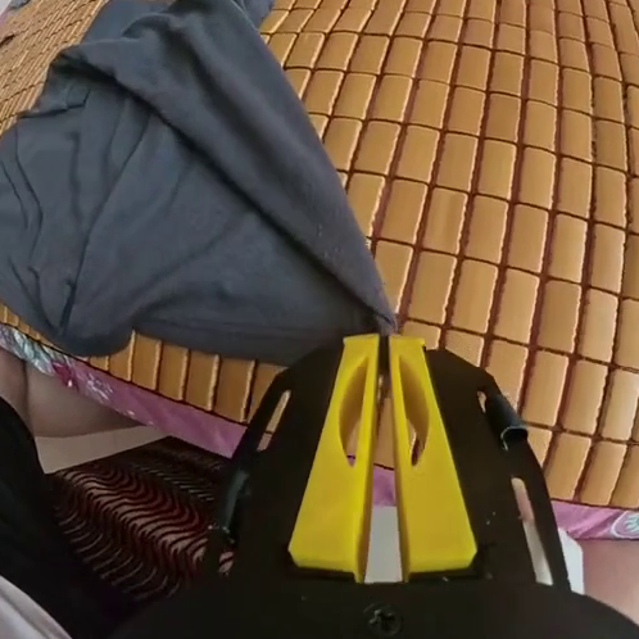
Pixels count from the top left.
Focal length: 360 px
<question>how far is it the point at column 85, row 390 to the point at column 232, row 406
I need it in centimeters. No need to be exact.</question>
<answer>14 cm</answer>
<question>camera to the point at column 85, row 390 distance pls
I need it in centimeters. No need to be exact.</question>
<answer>23 cm</answer>
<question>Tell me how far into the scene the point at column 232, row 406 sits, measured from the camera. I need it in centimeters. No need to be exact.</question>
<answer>16 cm</answer>
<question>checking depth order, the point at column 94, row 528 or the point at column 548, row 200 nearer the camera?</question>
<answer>the point at column 548, row 200</answer>
